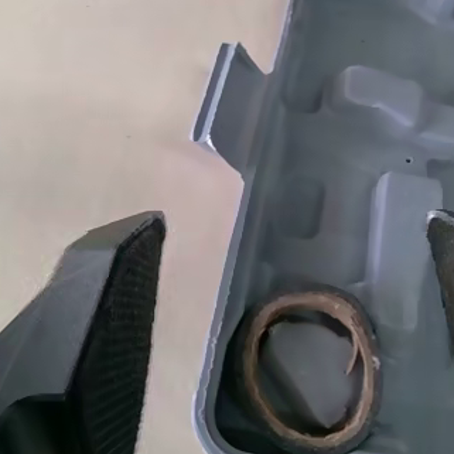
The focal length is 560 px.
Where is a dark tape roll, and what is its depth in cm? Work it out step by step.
Pixel: (331, 303)
Edge pixels: (237, 385), (380, 364)
Span in the image = sqrt((380 - 237)**2 + (385 - 364)**2) = 145 px
Physical span ~ 4.1 cm
Distance from the camera = focal length * physical span / span in the image = 560 * 4.1 / 145 = 15.8 cm
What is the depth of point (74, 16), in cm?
22.5
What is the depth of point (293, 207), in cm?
18.4
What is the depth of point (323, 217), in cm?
18.4
